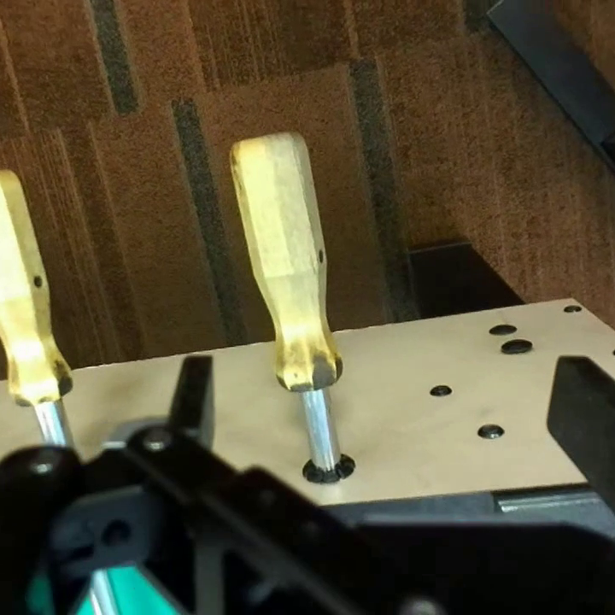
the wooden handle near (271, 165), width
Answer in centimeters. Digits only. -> 3.5
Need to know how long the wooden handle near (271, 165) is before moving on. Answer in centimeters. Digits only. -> 12.5
